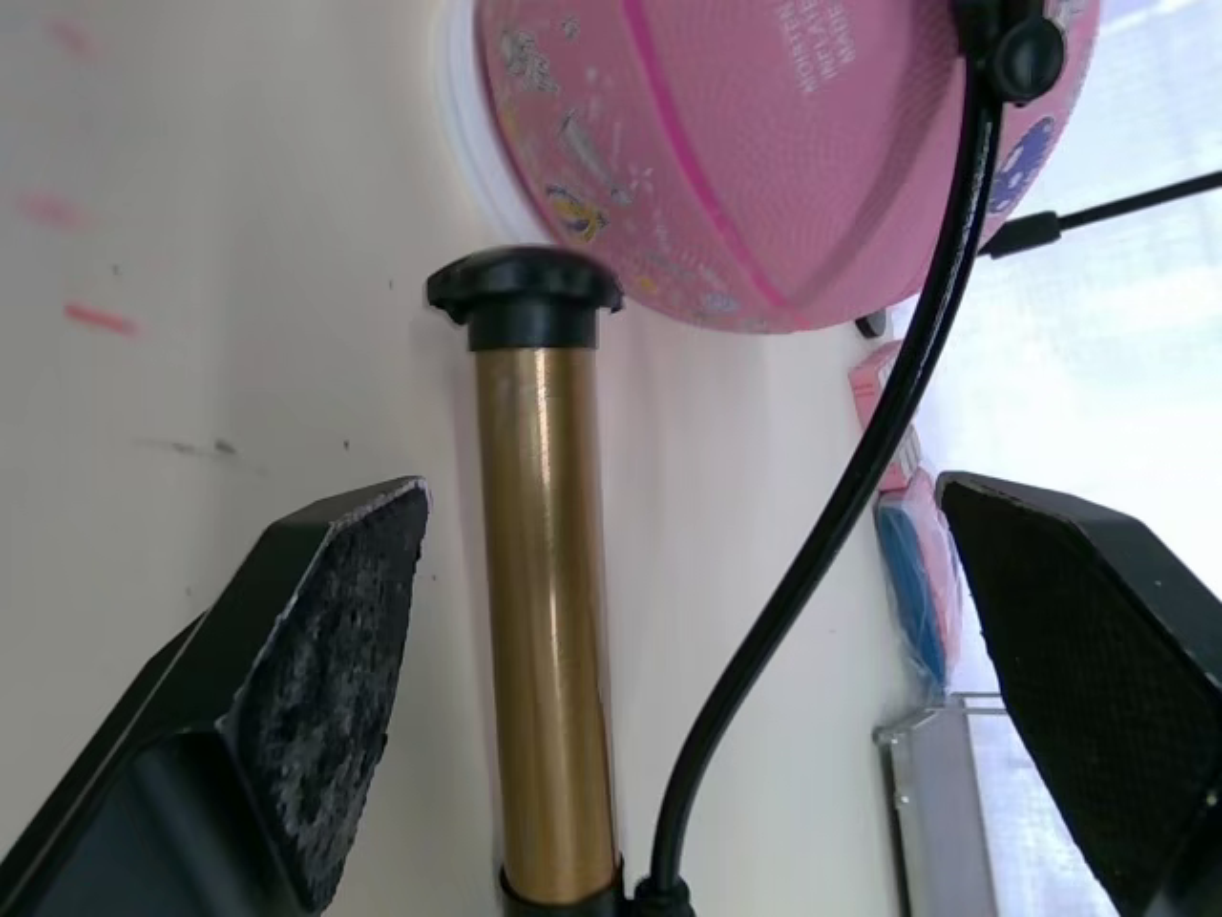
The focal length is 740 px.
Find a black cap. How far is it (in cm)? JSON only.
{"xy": [527, 297], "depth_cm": 17.7}
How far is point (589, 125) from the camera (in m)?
0.201
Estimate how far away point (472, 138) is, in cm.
24.2
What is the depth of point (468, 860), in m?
0.194
